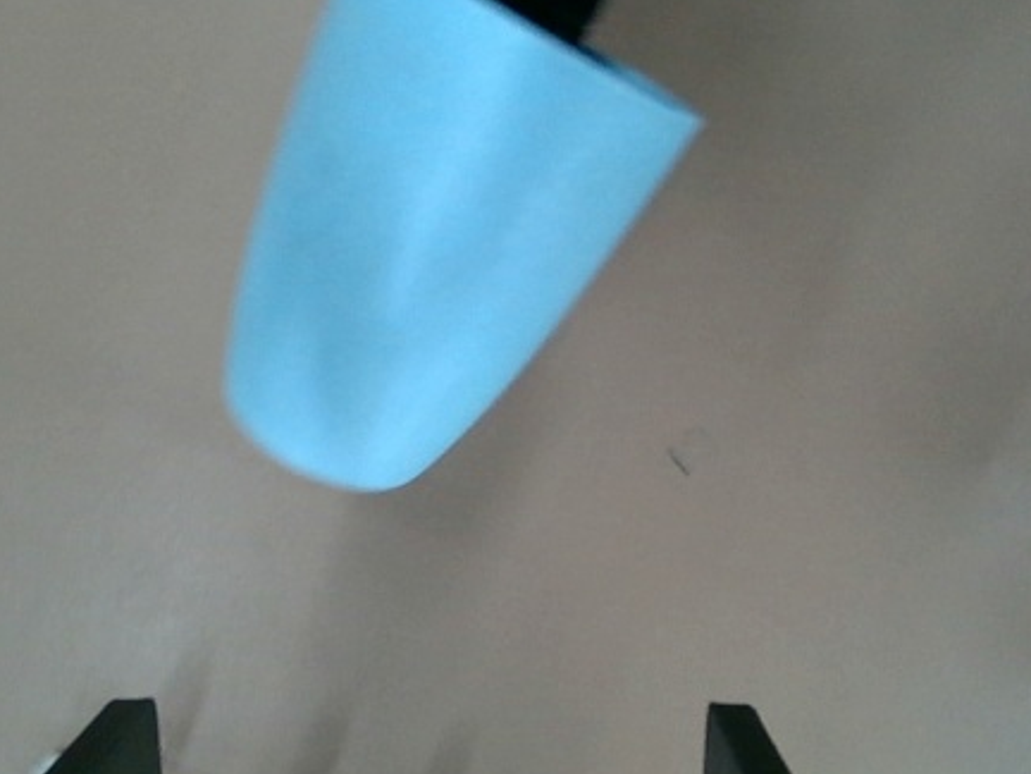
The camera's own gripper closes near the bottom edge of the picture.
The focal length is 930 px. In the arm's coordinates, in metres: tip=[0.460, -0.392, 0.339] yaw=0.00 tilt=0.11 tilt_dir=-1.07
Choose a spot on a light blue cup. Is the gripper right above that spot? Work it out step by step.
Light blue cup: at (468, 161)
Spot straight below the gripper: (435, 406)
Offset right in the picture ≈ 0.010 m
Offset up in the picture ≈ 0.106 m
Picture right, in the arm's axes = (cos(yaw), sin(yaw)) = (cos(0.00), sin(0.00)) = (1.000, 0.000)
Picture up, in the arm's axes = (-sin(yaw), cos(yaw)) = (0.000, 1.000)
Move = offset right × picture right + offset up × picture up = 0.010 × (1.000, 0.000) + 0.106 × (0.000, 1.000) = (0.010, 0.106) m
Goal = tip + move = (0.460, -0.392) + (0.010, 0.106) = (0.470, -0.286) m
Length of the move = √(0.010² + 0.106²) = 0.106 m
Lined up (within 0.02 m)? 0.106 ≥ 0.02, so no
